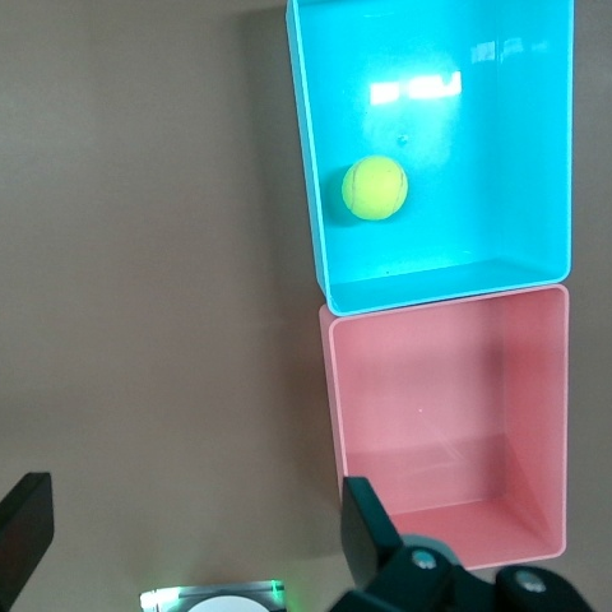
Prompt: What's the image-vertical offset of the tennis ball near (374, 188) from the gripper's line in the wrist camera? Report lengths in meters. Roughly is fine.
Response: Up 0.14 metres

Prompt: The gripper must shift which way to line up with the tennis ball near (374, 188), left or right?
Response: Right

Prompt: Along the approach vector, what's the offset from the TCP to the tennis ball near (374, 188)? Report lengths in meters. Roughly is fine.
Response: 0.35 metres

